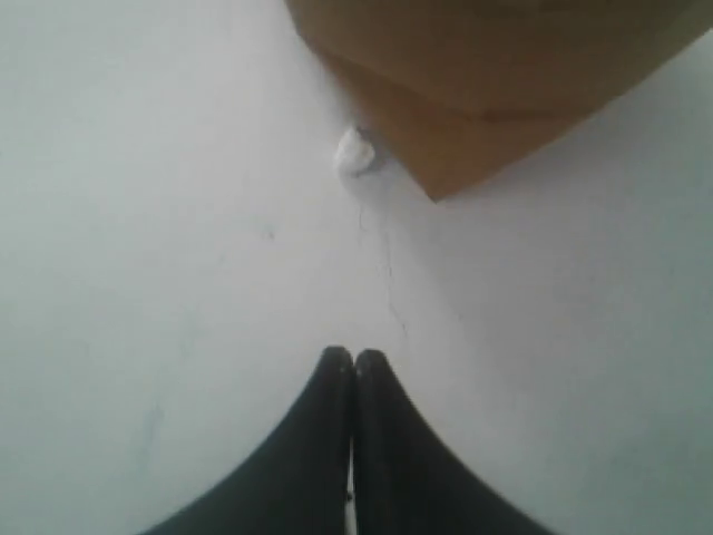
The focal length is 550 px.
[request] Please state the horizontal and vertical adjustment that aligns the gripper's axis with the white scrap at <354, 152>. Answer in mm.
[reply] right by 7 millimeters and up by 21 millimeters
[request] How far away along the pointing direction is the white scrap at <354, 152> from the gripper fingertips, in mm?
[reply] 189 millimeters
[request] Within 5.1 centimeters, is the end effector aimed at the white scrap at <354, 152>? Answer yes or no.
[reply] yes
